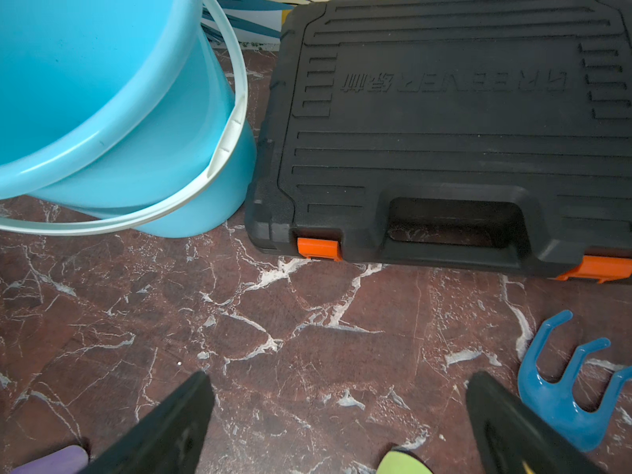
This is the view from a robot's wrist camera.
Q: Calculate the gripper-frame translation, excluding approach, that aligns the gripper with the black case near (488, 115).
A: Right: 131 mm and up: 69 mm.
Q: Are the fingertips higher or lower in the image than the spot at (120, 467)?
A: Higher.
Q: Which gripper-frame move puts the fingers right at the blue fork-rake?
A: Right: 203 mm, down: 145 mm and forward: 70 mm.
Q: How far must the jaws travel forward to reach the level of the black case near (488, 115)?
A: 192 mm.
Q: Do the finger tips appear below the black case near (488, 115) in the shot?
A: Yes.
